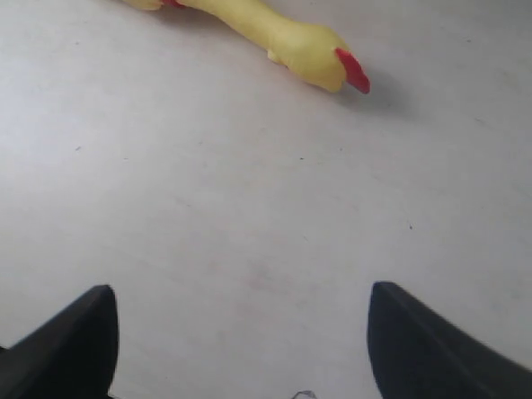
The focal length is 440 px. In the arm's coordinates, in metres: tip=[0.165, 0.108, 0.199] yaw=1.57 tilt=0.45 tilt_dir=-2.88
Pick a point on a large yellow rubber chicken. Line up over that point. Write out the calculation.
Large yellow rubber chicken: pixel (311, 49)
Going straight down, the gripper lands at: (271, 262)
Error right in the picture ≈ 0.026 m
Error up in the picture ≈ 0.142 m
Picture right, in the arm's axes = (cos(yaw), sin(yaw)) = (cos(1.57), sin(1.57)) = (0.001, 1.000)
Picture up, in the arm's axes = (-sin(yaw), cos(yaw)) = (-1.000, 0.001)
Move = error right × picture right + error up × picture up = 0.026 × (0.001, 1.000) + 0.142 × (-1.000, 0.001) = (-0.142, 0.026) m
New position = tip + move = (0.165, 0.108) + (-0.142, 0.026) = (0.023, 0.134) m
Length of the move = √((-0.142)² + 0.026²) = 0.144 m
Lined up to begin with (within 0.02 m)? 0.144 ≥ 0.02, so no
